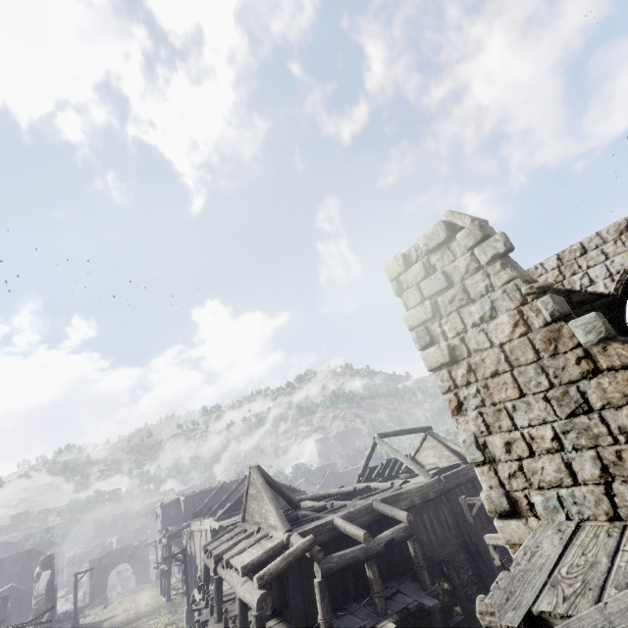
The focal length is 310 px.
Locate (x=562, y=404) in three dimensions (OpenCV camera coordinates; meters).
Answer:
(3.48, 1.27, 4.40)

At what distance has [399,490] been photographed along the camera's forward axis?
59.3ft

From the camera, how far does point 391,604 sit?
1227 centimetres

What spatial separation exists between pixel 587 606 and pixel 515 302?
3568mm

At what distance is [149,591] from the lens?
114ft

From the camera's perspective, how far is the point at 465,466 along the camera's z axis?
755 inches

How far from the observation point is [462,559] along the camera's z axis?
1609cm

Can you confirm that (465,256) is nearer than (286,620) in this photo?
Yes

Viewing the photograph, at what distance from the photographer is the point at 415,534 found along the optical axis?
623 inches

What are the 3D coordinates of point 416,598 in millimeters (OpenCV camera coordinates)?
(4026, 11153, 12328)

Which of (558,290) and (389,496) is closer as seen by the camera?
(558,290)

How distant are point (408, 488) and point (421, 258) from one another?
647 inches

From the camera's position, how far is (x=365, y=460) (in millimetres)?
23844

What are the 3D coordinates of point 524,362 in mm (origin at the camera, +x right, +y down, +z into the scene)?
(3202, 739, 4777)

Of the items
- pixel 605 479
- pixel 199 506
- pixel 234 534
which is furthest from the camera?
pixel 199 506

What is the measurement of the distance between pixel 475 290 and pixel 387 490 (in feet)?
57.9

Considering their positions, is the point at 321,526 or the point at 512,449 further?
the point at 321,526

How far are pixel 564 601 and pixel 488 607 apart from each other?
0.71m

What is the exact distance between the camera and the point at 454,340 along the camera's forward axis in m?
5.62

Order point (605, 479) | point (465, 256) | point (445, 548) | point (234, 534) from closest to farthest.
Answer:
point (605, 479), point (465, 256), point (445, 548), point (234, 534)

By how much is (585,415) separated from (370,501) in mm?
14284

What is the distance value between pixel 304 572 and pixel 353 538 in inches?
98.1

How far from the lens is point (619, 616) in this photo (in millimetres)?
2418
